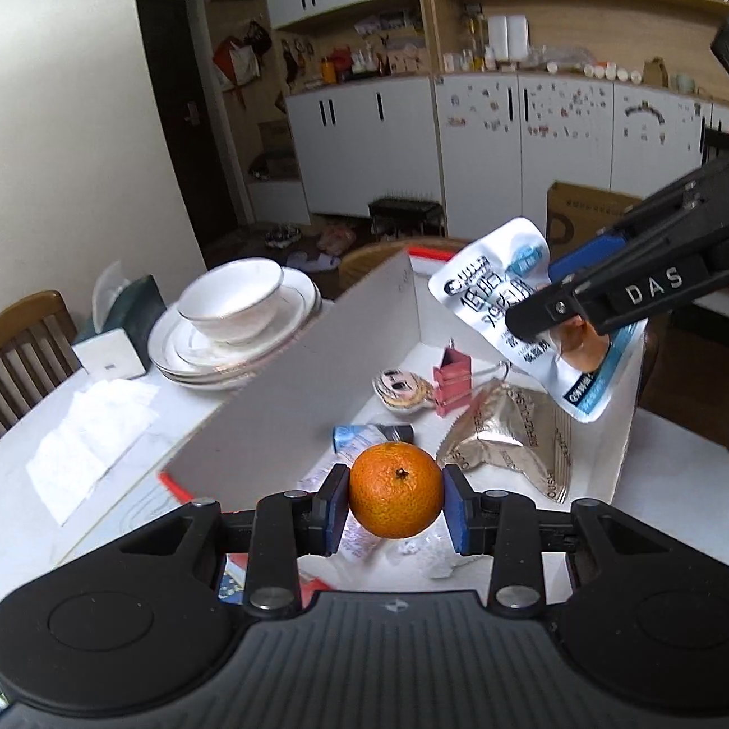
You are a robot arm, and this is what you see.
1. Does the round badge measure under 1 in across?
[a] No
[b] Yes
a
2. To bring the round badge to the silver foil pouch, should the robot move it toward the left or the right side of the image?
[a] right
[b] left
a
3. Which side of the image would the red cardboard box at [310, 387] move toward on its way to the pink binder clip, the left or the right?
[a] right
[b] left
a
